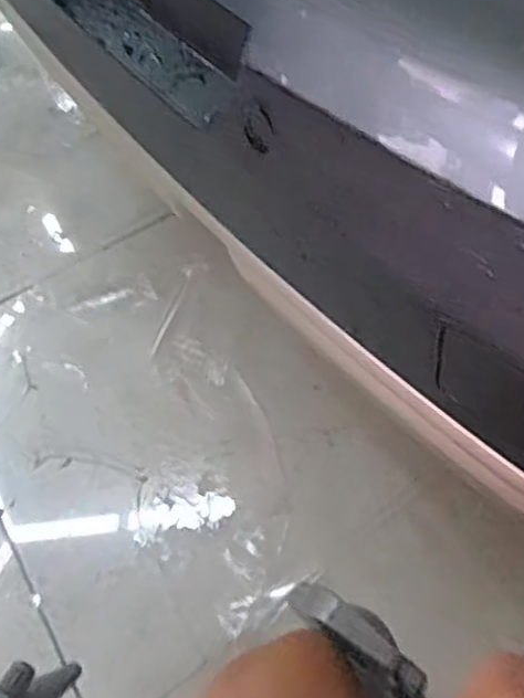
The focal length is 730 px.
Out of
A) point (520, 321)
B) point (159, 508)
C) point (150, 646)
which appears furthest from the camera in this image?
point (159, 508)

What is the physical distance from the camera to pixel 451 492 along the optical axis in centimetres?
84.6

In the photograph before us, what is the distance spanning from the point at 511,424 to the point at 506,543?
425 millimetres

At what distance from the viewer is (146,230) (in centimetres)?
115.6

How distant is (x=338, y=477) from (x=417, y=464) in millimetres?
95

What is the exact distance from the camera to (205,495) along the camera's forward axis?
0.92 metres

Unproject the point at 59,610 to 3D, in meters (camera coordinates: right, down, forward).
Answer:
(-0.224, 0.290, 0.894)

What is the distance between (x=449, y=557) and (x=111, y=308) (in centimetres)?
58.9

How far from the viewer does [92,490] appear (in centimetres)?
95.2

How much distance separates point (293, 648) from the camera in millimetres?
501

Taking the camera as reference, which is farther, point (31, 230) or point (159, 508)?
point (31, 230)

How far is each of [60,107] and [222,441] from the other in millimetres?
852

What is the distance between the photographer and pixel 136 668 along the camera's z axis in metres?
0.83

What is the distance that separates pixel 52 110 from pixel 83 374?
0.68 m

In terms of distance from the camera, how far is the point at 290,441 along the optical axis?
917 millimetres

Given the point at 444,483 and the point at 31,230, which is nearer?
the point at 444,483

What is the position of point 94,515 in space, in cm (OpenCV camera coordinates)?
(-19.8, 19.6, 94.0)

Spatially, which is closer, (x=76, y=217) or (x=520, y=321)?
(x=520, y=321)

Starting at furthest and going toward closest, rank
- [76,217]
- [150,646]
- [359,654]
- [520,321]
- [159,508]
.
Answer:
1. [76,217]
2. [159,508]
3. [150,646]
4. [359,654]
5. [520,321]

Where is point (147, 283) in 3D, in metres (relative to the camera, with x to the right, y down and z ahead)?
(-0.174, -0.105, 1.152)

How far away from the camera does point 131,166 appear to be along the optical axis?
1.15 metres

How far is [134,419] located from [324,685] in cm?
54.4

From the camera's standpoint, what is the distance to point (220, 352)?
3.313ft
